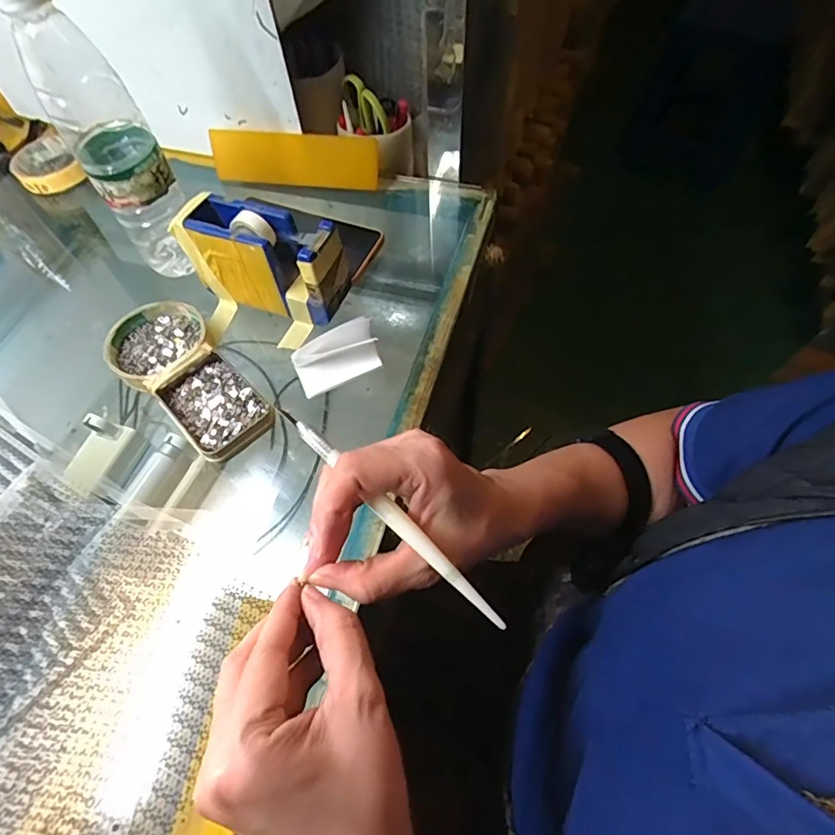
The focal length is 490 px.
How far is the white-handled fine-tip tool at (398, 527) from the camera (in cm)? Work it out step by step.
Edges: (282, 408), (504, 630)
Actual size across the view: about 15.2 cm
Size in pixels = sqrt((504 - 282)^2 + (630 - 408)^2) = 314 px
Depth = focal length * actual size / size in pixels = 490 * 15.2 / 314 = 23.7 cm
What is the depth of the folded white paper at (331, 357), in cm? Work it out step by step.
Edges: (297, 375), (376, 339)
Actual size across the view: about 7.1 cm
Size in pixels = sqrt((376 - 297)^2 + (375 - 339)^2) = 87 px
Depth = focal length * actual size / size in pixels = 490 * 7.1 / 87 = 40.0 cm
